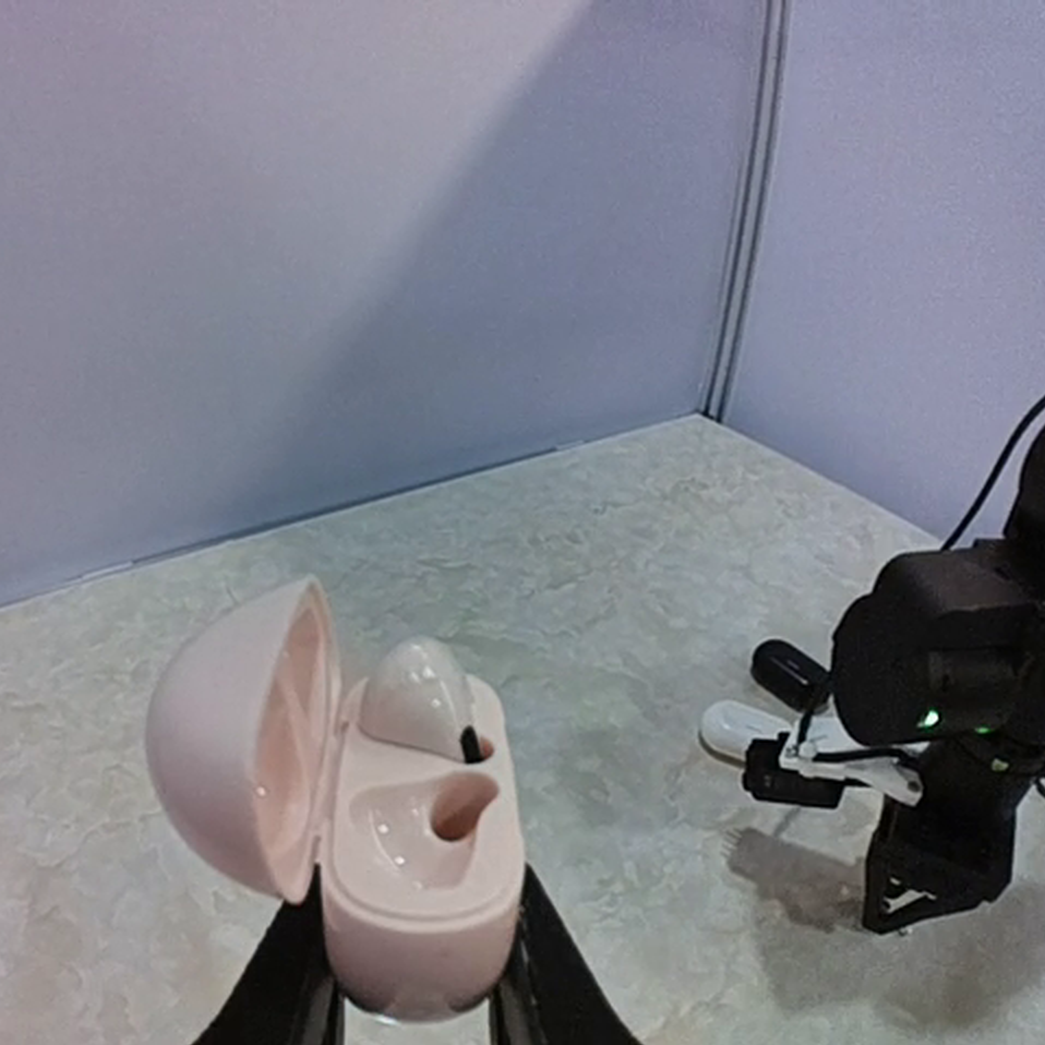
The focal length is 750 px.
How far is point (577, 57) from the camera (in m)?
0.61
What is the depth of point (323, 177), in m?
0.54
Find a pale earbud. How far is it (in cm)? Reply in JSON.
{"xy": [415, 703], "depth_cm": 8.4}
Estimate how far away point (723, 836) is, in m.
0.38
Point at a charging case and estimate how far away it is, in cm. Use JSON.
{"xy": [271, 779], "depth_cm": 6.8}
